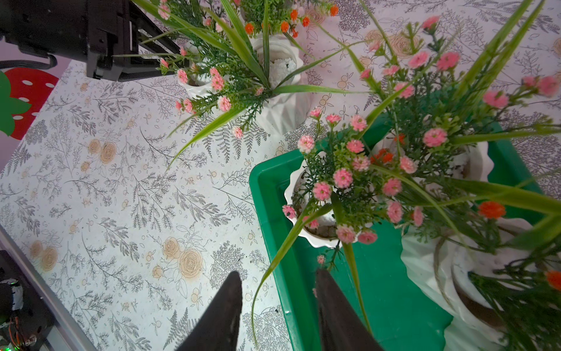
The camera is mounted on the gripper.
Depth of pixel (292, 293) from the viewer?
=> 0.201 m
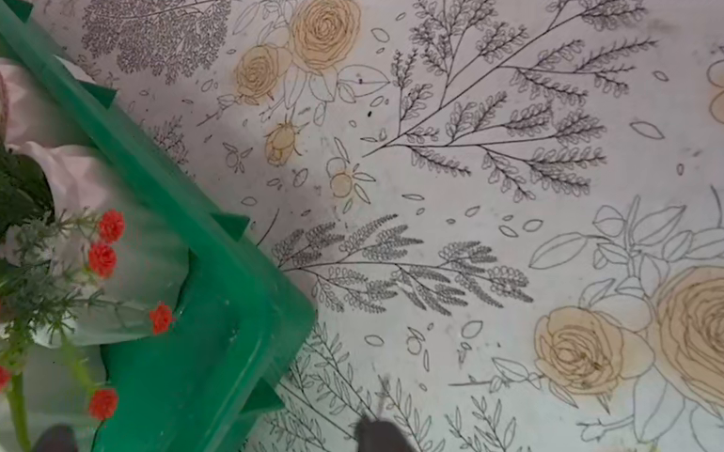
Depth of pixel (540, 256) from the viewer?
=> 0.252 m
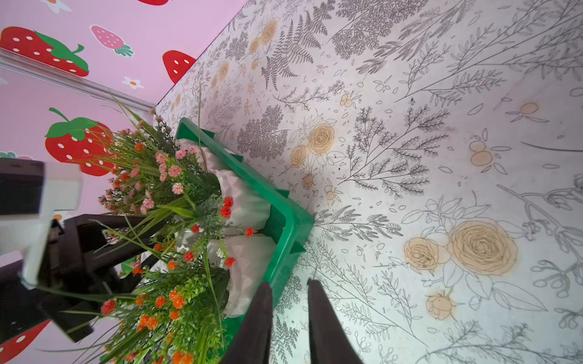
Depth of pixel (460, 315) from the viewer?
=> 0.162 m
